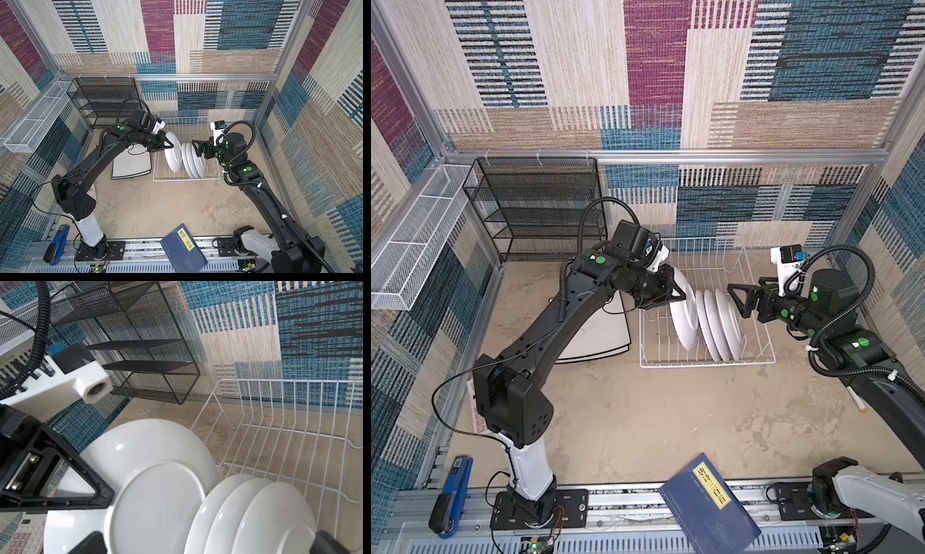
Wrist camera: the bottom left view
[request] how far is the standing plates located at (270, 550) away from the gripper tips
[reply] 6.5 inches
